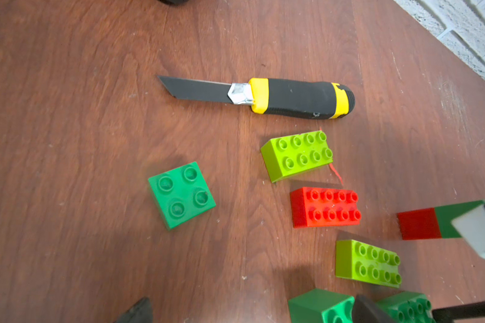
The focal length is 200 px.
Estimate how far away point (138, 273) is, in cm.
12.4
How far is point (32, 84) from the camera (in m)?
0.123
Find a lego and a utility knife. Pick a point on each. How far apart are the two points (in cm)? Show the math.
Lego: pixel (325, 207), depth ≈ 17.8 cm
Utility knife: pixel (298, 98), depth ≈ 19.9 cm
Offset across the image ≈ 9.9 cm
Depth offset = 19.9 − 17.8 = 2.1 cm
Straight-line distance = √(offset across the image² + depth offset²) = √(9.9² + 2.1²) = 10.1 cm
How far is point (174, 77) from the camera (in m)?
0.157
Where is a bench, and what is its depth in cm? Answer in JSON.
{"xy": [62, 125], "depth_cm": 12.5}
